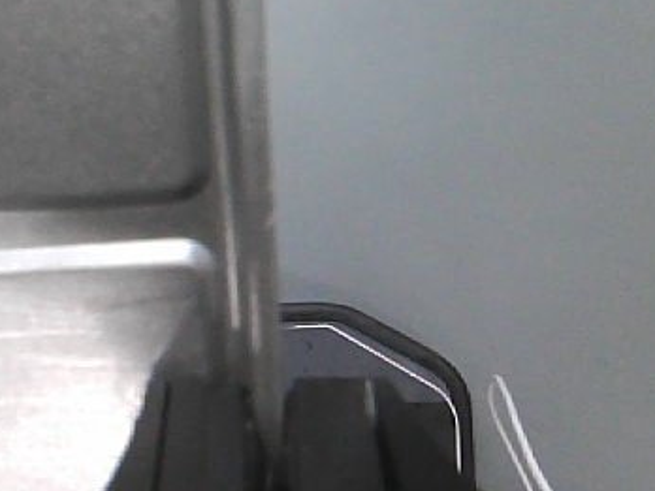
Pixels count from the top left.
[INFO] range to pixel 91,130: 14 cm.
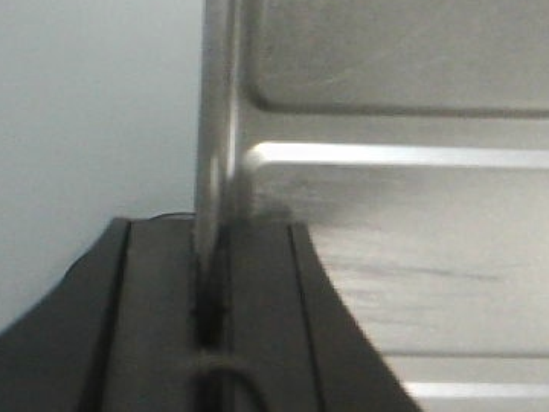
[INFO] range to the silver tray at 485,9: 14 cm.
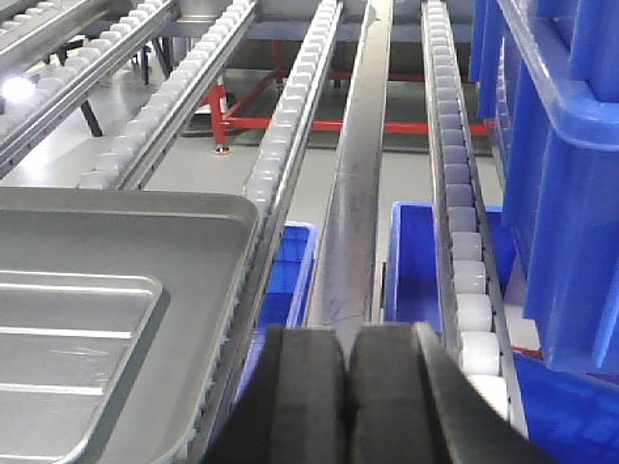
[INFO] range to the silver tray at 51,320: 42 cm.
